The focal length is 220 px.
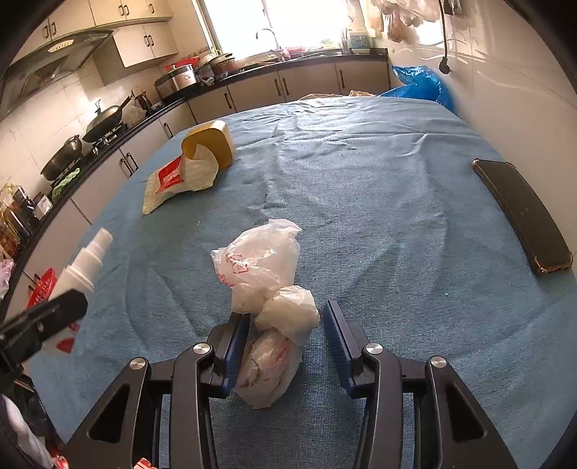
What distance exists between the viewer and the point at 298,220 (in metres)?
0.180

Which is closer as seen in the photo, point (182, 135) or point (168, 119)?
point (182, 135)

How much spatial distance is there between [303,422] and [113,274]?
238mm

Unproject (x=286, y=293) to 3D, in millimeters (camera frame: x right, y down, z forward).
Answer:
(1, 19, 96)

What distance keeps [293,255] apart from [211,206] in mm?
145

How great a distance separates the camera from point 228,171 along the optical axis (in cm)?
26.6

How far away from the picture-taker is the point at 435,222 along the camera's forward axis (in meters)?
0.146

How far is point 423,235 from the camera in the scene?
0.464ft

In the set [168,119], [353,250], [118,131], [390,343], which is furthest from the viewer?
[168,119]

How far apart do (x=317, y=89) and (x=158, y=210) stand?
135.4cm

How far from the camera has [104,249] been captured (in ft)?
0.392

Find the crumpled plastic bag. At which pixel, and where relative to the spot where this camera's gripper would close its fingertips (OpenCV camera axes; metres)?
(267, 299), offset (-0.009, -0.014, -0.031)

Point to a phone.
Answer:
(523, 213)

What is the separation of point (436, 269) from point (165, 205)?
0.975 ft

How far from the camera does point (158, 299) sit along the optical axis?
159 mm

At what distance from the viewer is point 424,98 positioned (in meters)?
0.457

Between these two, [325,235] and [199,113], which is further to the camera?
[199,113]

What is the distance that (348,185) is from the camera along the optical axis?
0.195 m

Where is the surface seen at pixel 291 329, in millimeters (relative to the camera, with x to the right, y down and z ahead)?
(3, 35, 92)
